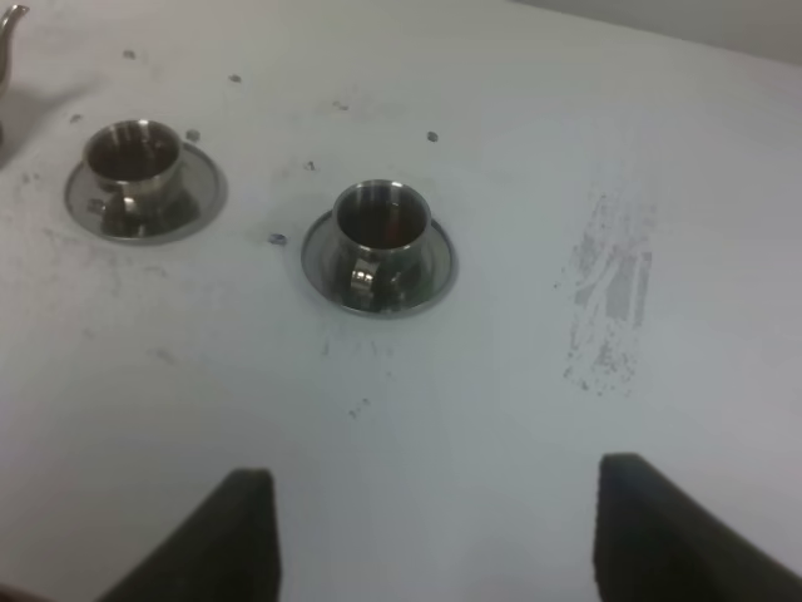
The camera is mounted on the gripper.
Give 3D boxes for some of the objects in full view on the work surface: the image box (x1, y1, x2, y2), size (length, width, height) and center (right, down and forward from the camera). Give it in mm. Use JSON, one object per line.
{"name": "metal saucer", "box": [65, 144, 227, 245], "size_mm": [96, 69, 16], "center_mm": [-159, -65, 484]}

